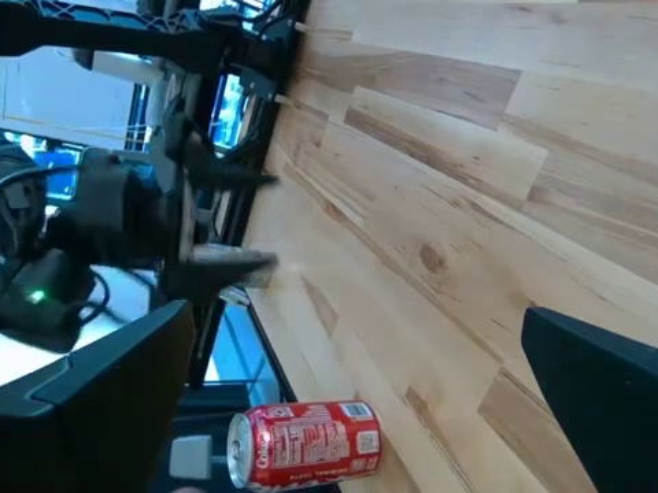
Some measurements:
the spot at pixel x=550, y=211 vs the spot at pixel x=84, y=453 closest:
the spot at pixel x=84, y=453
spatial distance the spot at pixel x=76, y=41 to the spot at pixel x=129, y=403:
23 inches
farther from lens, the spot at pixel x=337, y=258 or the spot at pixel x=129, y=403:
the spot at pixel x=337, y=258
